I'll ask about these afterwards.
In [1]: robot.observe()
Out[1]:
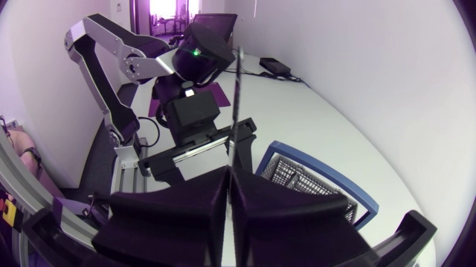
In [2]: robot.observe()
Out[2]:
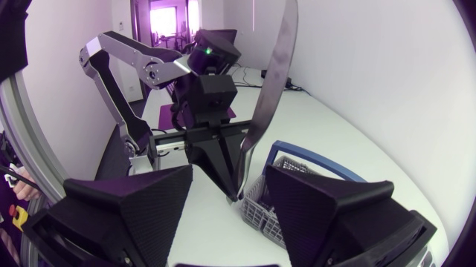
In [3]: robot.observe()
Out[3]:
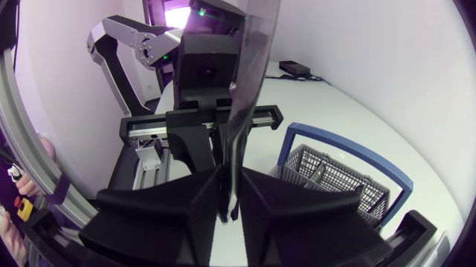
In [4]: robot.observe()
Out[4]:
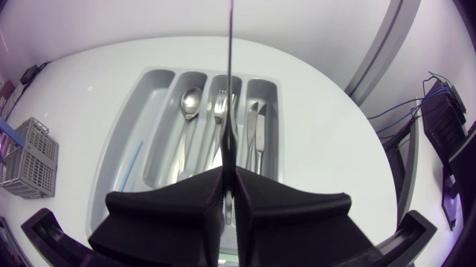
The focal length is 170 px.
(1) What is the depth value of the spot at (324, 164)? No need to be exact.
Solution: About 28 centimetres.
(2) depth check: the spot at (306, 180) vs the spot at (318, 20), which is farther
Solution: I'd go with the spot at (318, 20).
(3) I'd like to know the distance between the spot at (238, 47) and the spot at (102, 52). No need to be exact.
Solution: ~54 centimetres
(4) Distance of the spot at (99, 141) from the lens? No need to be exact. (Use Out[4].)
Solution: It's about 28 centimetres away.
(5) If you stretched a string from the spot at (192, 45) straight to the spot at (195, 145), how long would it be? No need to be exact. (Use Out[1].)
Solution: 11 centimetres or so.
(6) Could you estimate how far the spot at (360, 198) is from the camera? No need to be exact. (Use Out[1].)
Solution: Looks like 16 centimetres.
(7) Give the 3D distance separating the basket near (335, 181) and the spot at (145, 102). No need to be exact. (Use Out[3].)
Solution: I get 307 centimetres.
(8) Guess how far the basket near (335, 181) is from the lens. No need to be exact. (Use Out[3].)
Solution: 28 centimetres, roughly.
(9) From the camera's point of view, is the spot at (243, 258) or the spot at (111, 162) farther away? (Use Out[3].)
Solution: The spot at (111, 162) is deeper.
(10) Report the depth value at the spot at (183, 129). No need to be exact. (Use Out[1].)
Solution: I'd estimate 17 centimetres.
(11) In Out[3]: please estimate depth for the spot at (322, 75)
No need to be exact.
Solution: I'd estimate 94 centimetres.
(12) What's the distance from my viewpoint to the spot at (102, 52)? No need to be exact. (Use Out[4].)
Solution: The depth is 48 centimetres.
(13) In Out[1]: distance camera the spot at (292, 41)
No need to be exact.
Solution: It's roughly 101 centimetres from the lens.
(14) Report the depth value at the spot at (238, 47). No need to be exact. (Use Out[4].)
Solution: It's 47 centimetres away.
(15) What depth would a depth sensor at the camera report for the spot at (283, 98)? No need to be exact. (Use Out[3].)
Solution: Close to 77 centimetres.
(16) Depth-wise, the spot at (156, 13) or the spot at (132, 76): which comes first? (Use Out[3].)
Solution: The spot at (132, 76) is nearer.
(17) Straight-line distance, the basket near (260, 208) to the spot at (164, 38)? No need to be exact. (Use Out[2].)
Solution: Around 469 centimetres.
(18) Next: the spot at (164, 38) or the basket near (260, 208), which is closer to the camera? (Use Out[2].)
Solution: It looks like the basket near (260, 208) is nearer.
